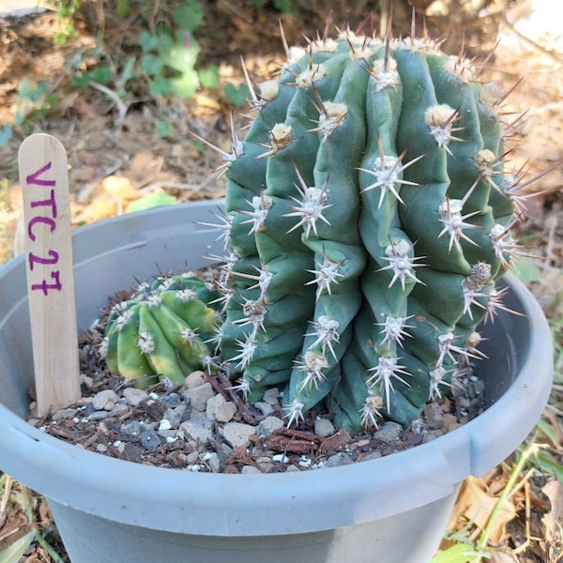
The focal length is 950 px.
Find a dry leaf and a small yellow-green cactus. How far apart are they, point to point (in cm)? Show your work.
Dry leaf: at (479, 509), depth ≈ 43.9 cm
Small yellow-green cactus: at (161, 330), depth ≈ 40.6 cm
Gap in the image plane ≈ 16.6 cm
Depth gap = 43.9 - 40.6 = 3.3 cm
Distance = √(gap in the image plane² + depth gap²) = √(16.6² + 3.3²) = 16.9 cm
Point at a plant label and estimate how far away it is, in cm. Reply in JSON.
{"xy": [49, 271], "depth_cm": 37.1}
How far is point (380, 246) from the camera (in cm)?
33.5
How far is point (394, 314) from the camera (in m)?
0.347
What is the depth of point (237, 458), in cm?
36.1
